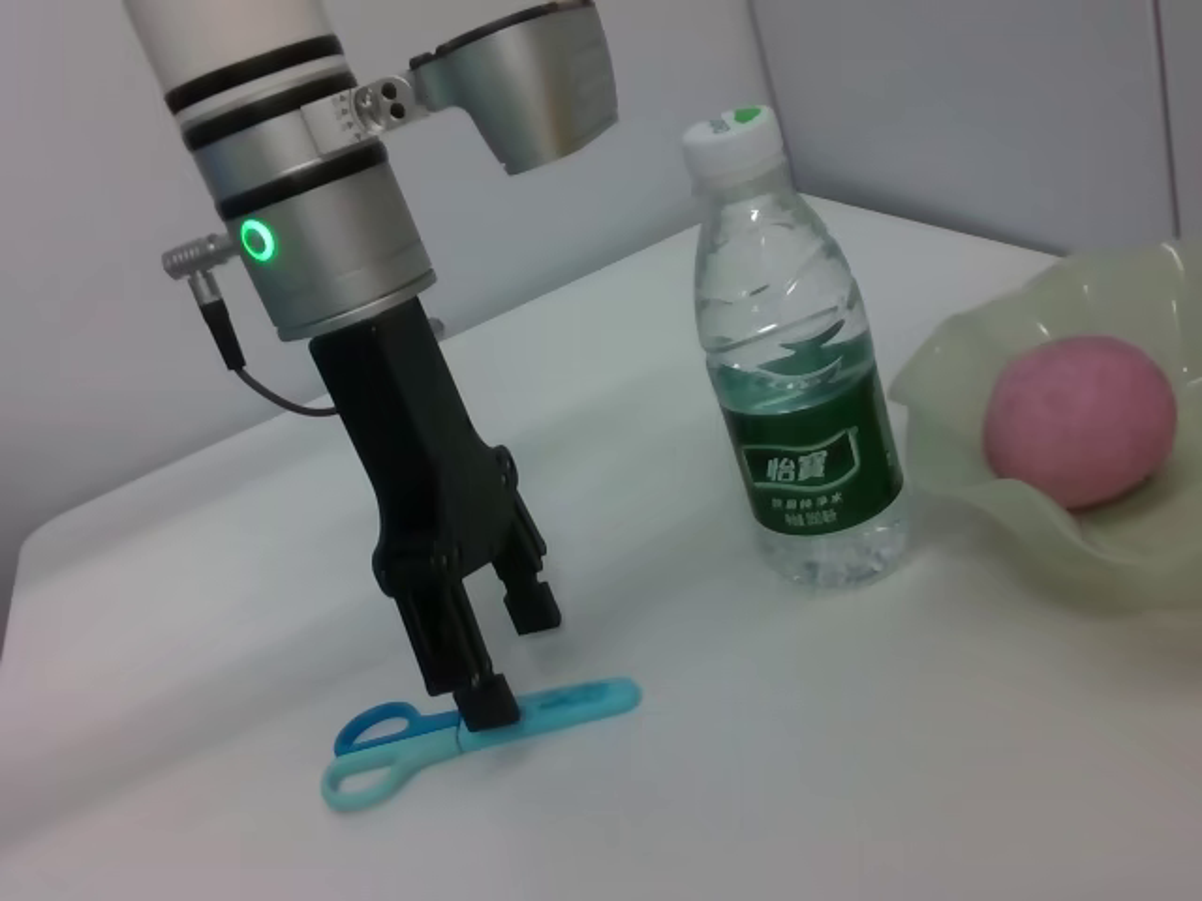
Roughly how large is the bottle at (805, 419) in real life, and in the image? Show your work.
Actual size ≈ 17.5 cm
Edges: (729, 113), (847, 585)
Size in pixels = sqrt((847 - 729)^2 + (585 - 113)^2) = 487 px
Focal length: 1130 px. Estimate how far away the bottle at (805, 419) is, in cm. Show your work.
Distance = focal length * actual size / size in pixels = 1130 * 17.5 / 487 = 40.6 cm
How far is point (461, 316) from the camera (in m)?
0.846
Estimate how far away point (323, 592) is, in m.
0.561
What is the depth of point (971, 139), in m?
0.657
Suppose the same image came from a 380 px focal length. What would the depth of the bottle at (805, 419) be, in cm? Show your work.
Distance = focal length * actual size / size in pixels = 380 * 17.5 / 487 = 13.7 cm
